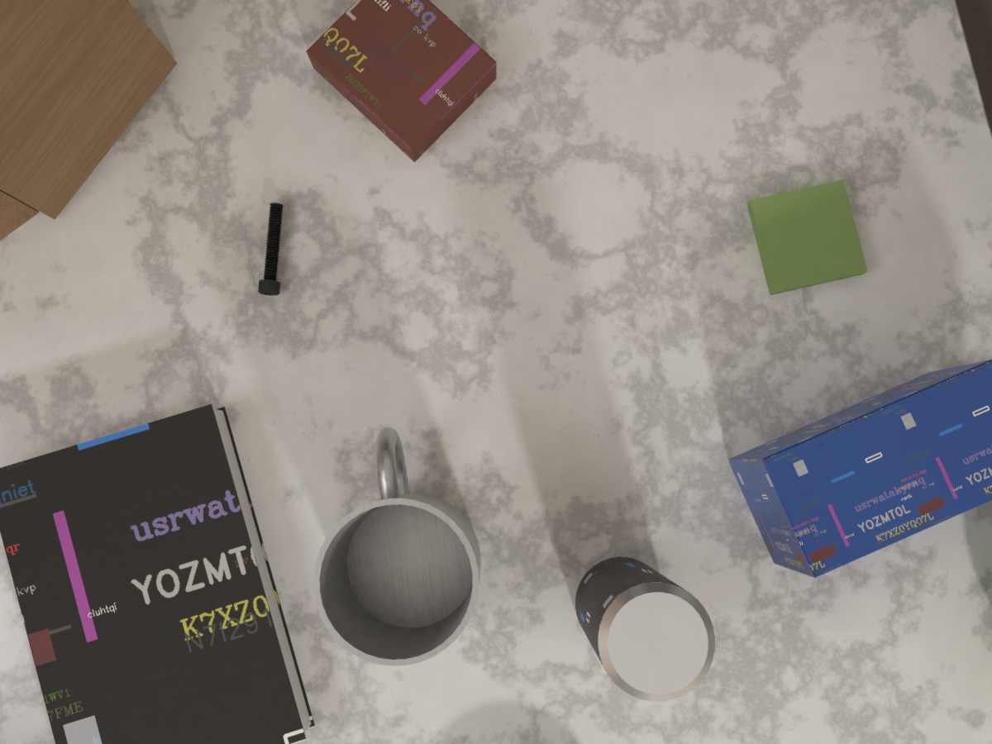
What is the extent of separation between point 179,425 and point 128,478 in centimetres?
4.0

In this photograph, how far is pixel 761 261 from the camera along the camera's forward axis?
608 millimetres

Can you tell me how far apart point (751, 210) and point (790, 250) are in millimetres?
33

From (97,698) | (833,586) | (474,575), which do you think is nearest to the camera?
(474,575)

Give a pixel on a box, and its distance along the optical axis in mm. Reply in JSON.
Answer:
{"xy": [873, 470], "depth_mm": 521}

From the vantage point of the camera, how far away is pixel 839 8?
623mm

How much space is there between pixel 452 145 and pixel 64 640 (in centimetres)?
35.7

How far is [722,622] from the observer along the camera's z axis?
0.59 m

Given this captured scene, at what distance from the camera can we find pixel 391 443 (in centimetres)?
52.1

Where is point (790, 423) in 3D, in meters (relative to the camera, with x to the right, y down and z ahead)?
(0.173, 0.030, 0.600)

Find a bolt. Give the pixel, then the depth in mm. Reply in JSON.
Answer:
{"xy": [272, 252], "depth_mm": 599}

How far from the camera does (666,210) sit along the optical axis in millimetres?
611

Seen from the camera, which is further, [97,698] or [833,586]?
[833,586]

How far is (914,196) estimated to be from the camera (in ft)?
2.01

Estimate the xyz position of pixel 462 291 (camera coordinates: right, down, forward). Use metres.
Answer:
(-0.020, -0.048, 0.606)

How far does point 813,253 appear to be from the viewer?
0.60 meters

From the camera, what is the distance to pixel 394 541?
58.9 cm

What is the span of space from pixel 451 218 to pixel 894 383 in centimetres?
28.0
